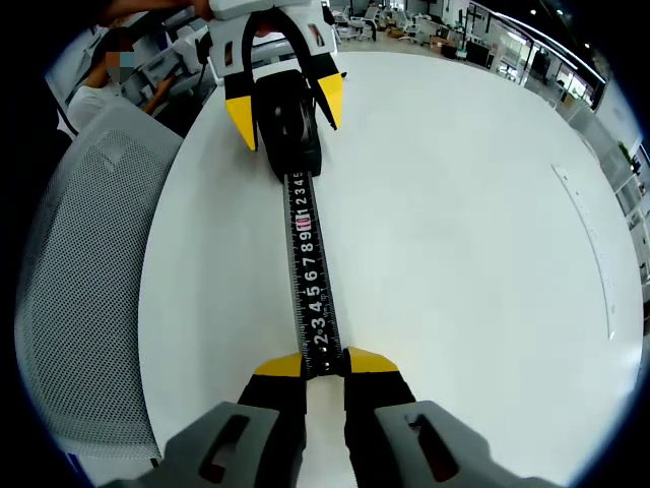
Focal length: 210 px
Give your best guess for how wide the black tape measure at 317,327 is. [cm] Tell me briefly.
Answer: 2.3 cm wide.
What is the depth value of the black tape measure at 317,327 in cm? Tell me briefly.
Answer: Somewhere near 12.1 cm.
